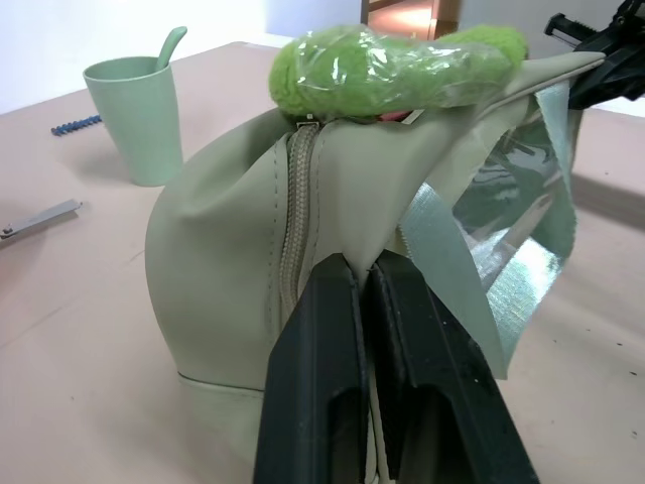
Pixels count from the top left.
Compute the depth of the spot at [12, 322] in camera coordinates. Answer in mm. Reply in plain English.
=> About 253 millimetres.
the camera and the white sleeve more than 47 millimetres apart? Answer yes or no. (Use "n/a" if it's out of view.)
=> n/a
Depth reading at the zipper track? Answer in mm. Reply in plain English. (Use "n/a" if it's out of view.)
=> The depth is 111 millimetres.
